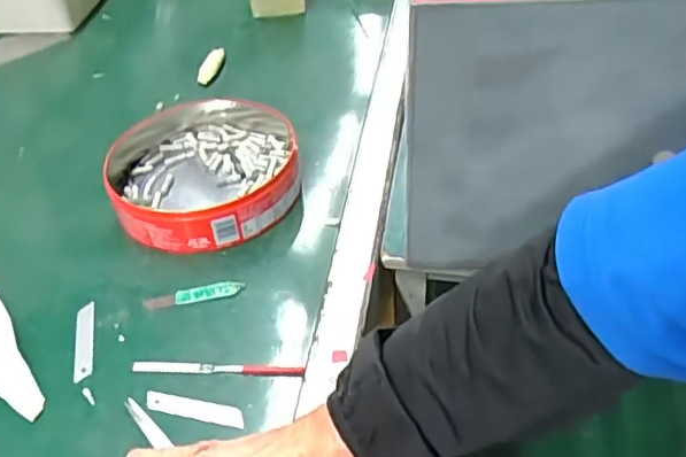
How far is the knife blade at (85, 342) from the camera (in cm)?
71.6
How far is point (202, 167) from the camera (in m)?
0.849
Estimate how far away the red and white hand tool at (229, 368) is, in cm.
67.1
